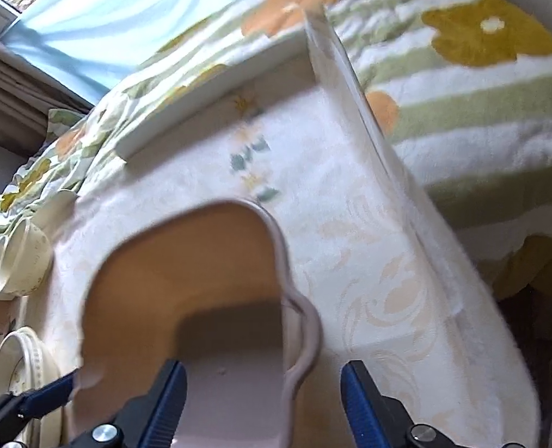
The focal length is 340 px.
Measure the point at 335,69 to the point at 75,125, straight line. (in cm) A rough figure will do. Leave out the unit.
148
Distance between the point at 124,350 and the point at 208,43 please
(in cm) A rough figure will do. Leave out the unit.
98
I need the actual distance from the point at 72,248 to the point at 199,369, not the on-screen one. (in cm) A rough figure will do. Leave out the unit.
29
Tell me the distance from the viewpoint to the point at 75,125. (in cm) A rough figure will do. Leave out the unit.
130
Quick sanity check: the point at 55,348 more than 45 cm out from the camera?
nope
Depth comparison between the point at 124,350 and the point at 72,248: which is farther?
point at 72,248
